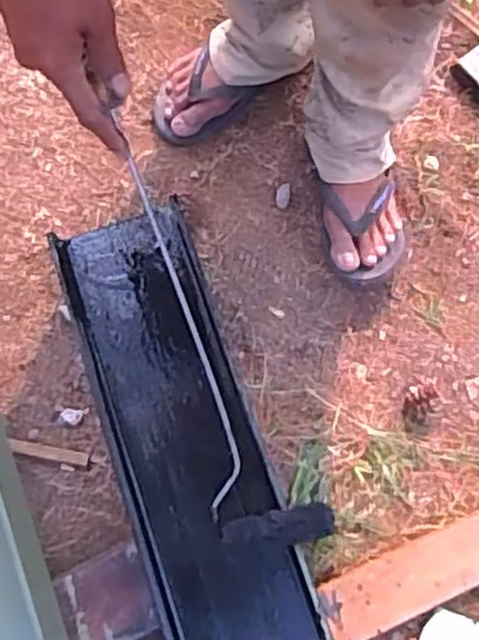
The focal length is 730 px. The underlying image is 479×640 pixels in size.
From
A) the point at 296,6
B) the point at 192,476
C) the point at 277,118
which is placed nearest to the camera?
the point at 192,476

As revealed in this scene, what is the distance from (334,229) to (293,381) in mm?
193

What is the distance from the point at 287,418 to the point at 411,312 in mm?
207

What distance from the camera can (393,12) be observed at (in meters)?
0.64

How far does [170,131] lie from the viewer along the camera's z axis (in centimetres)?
96.1

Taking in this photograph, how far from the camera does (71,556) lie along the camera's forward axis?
87.7 cm

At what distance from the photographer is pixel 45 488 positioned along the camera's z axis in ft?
2.91

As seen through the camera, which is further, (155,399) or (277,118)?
(277,118)

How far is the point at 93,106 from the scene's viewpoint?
525 millimetres

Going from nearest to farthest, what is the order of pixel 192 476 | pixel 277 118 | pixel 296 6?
pixel 192 476 < pixel 296 6 < pixel 277 118

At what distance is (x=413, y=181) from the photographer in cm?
95.1

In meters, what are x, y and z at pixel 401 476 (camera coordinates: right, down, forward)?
(0.190, 0.181, 0.873)

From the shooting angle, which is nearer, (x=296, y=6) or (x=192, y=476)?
(x=192, y=476)

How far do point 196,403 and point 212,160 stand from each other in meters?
0.34

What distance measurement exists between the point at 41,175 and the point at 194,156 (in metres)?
0.20

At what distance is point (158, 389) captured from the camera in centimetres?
81.6

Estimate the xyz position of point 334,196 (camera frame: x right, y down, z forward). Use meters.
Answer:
(0.117, -0.152, 0.886)

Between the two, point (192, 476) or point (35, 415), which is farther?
point (35, 415)

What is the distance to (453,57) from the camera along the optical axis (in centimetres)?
98.0

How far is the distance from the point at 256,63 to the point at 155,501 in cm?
54.9

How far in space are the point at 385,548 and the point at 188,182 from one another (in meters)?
0.51

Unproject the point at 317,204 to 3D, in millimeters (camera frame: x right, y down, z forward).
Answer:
(104, -152, 956)

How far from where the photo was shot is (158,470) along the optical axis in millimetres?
799
